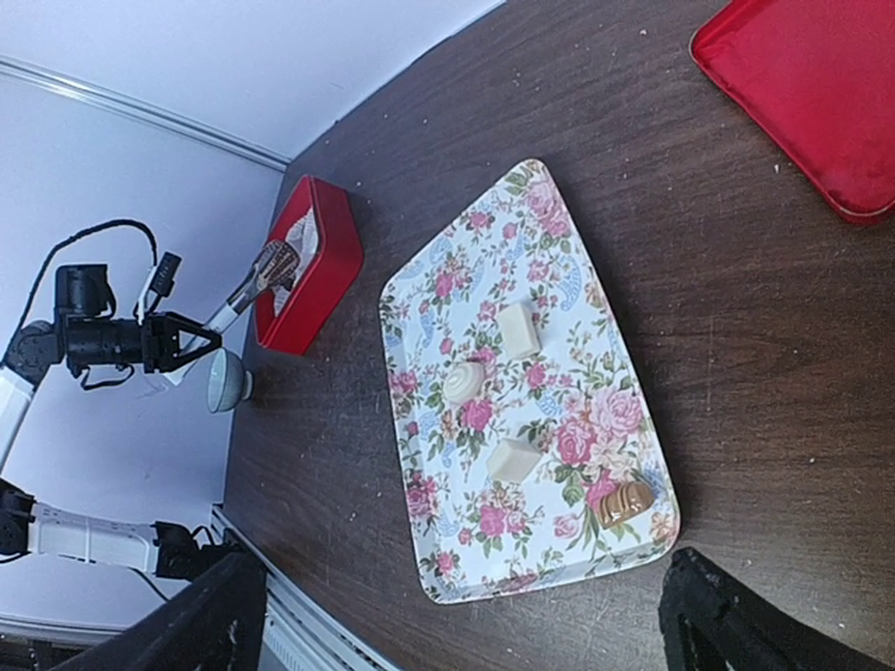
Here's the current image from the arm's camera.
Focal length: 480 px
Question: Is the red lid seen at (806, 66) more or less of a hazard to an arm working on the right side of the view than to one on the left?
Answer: more

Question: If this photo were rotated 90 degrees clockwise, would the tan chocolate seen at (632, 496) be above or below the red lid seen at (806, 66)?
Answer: above

